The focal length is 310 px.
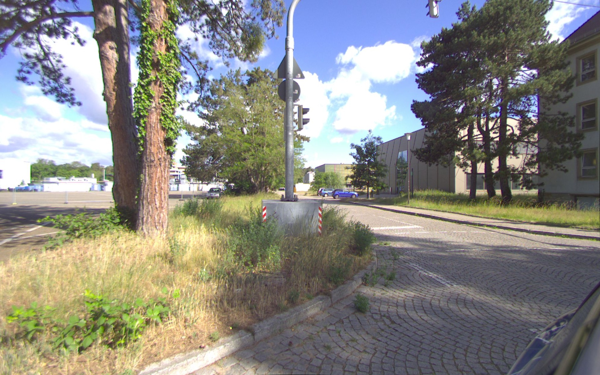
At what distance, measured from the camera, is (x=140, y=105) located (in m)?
6.68

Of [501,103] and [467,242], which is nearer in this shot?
[467,242]

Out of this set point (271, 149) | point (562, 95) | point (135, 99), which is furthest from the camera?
point (271, 149)

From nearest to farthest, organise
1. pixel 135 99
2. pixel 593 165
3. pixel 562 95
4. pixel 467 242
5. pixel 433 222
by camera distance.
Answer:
pixel 135 99 → pixel 467 242 → pixel 433 222 → pixel 562 95 → pixel 593 165

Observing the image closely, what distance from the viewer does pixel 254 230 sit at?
6.17 m

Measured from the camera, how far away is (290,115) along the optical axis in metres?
7.92

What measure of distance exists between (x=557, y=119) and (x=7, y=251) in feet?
99.8

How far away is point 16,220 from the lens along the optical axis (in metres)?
11.0

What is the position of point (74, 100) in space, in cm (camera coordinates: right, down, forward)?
(-873, -317, 1224)

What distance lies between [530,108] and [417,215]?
19402 mm

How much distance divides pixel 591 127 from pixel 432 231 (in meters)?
21.9

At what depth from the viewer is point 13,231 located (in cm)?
884

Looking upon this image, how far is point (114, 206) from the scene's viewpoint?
764cm

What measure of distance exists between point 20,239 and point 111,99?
4.06m

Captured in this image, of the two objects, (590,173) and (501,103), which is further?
(590,173)

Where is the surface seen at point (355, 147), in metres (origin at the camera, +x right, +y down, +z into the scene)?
(6.78, -3.96, 35.21)

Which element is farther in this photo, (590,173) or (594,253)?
(590,173)

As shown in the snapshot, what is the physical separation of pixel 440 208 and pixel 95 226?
1794cm

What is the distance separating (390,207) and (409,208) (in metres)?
2.28

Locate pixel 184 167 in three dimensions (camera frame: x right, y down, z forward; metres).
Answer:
(-16.99, -2.50, 47.48)

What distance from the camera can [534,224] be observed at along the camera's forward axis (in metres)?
12.4

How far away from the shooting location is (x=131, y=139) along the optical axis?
7135 millimetres

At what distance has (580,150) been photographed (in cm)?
1975
